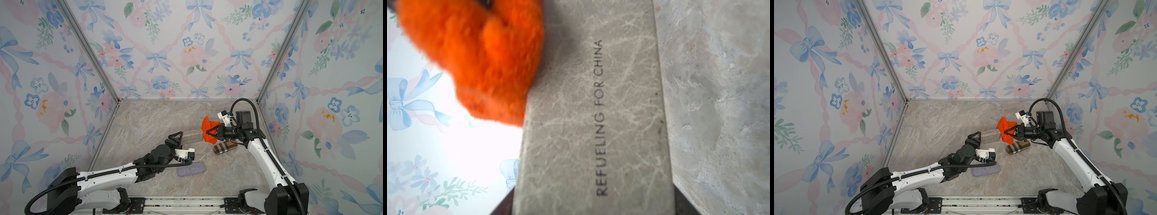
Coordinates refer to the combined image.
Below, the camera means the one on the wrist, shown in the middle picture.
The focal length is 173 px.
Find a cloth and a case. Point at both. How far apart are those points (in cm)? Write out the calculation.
Cloth: pixel (473, 46), depth ≈ 6.4 cm
Case: pixel (592, 113), depth ≈ 7.6 cm
Gap across the image ≈ 5.1 cm
Depth gap = 7.6 - 6.4 = 1.2 cm
Straight-line distance = sqrt(gap across the image^2 + depth gap^2) = sqrt(5.1^2 + 1.2^2) = 5.2 cm
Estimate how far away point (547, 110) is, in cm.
7.6
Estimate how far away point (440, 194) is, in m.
0.518
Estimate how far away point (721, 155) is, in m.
0.243
